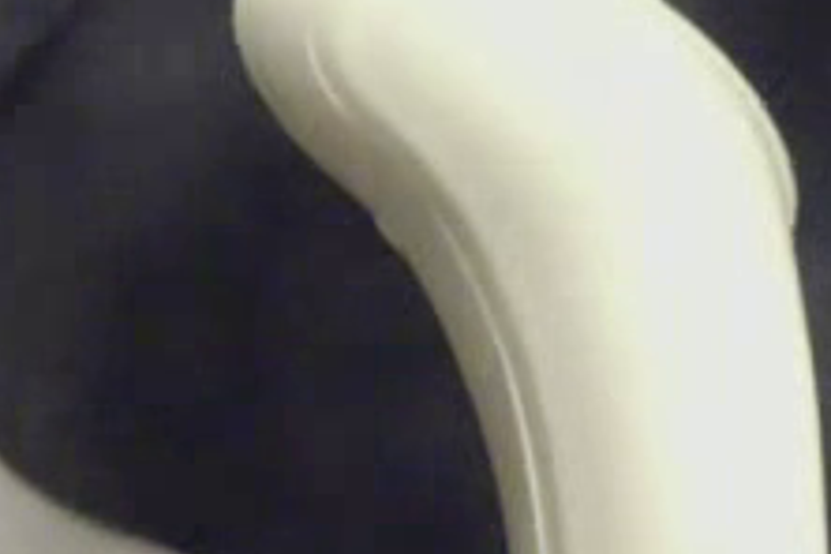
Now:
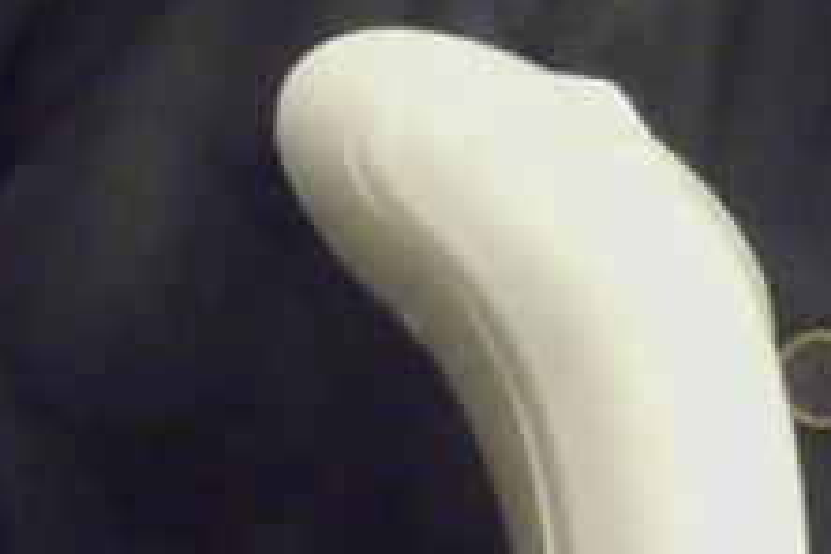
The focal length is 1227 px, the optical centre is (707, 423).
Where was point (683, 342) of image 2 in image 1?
moved
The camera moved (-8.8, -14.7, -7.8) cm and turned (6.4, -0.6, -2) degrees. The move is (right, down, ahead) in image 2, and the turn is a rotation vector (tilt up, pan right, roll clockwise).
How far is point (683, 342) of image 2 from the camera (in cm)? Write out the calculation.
Same point in image 1: it moved, so can't triangulate
Depth by eye ≈ 12.7 cm
